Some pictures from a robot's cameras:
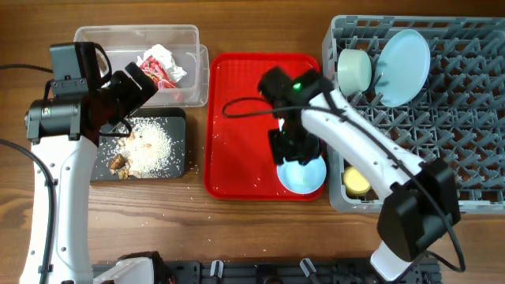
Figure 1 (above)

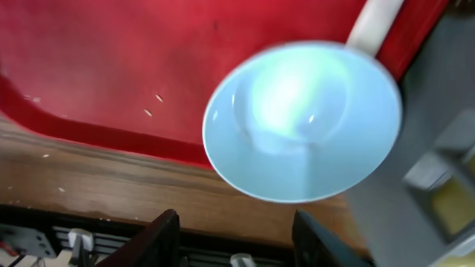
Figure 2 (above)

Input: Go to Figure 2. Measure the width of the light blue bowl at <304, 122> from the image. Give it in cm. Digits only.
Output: 11.7
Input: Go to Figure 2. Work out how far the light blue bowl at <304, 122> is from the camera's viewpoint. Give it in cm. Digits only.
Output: 19.3
